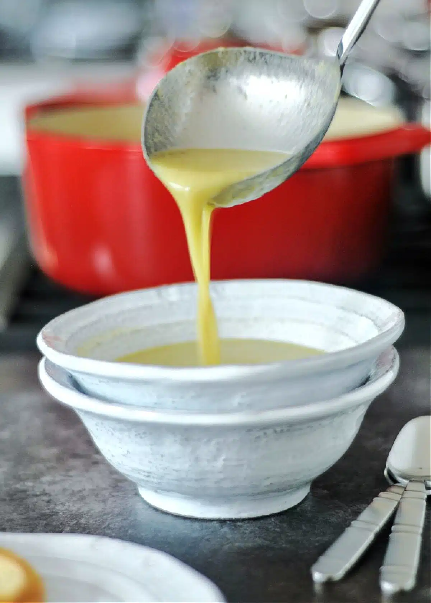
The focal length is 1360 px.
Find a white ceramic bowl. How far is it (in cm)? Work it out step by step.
Pixel: (236, 319)
Endpoints: (43, 352), (399, 334)
Apparent size = √((399 - 43)² + (352 - 334)²) = 356 px
True size ≈ 16.2 cm
Depth = focal length × true size / apparent size = 1360 × 16.2 / 356 = 61.9 cm
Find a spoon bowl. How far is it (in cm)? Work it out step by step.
Pixel: (411, 454)
Endpoints: (403, 485), (421, 416)
Apparent size = √((421 - 403)² + (485 - 416)²) = 71 px
True size ≈ 3.2 cm
Depth = focal length × true size / apparent size = 1360 × 3.2 / 71 = 61.3 cm
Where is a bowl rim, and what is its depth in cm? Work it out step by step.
Pixel: (217, 372)
Endpoints: (42, 351), (398, 336)
Apparent size = √((398 - 42)² + (351 - 336)²) = 356 px
True size ≈ 14.2 cm
Depth = focal length × true size / apparent size = 1360 × 14.2 / 356 = 54.2 cm
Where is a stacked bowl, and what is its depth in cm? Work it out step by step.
Pixel: (225, 403)
Endpoints: (58, 400), (393, 376)
Apparent size = √((393 - 58)² + (400 - 376)²) = 336 px
True size ≈ 13.9 cm
Depth = focal length × true size / apparent size = 1360 × 13.9 / 336 = 56.3 cm
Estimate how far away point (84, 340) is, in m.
0.621
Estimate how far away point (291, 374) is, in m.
0.535
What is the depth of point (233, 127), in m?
0.698
